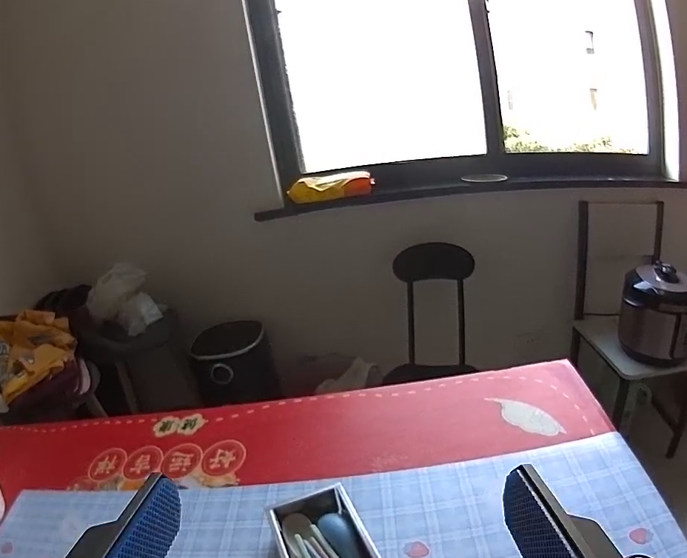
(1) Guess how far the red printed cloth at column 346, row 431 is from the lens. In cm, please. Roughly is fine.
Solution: 66 cm
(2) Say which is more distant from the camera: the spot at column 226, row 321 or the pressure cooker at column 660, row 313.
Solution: The spot at column 226, row 321
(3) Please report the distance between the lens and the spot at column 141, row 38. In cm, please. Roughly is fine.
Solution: 120 cm
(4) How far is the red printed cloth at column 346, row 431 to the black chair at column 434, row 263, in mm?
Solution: 776 mm
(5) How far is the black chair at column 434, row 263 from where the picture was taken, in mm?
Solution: 1337 mm
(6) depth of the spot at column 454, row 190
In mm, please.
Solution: 1343 mm
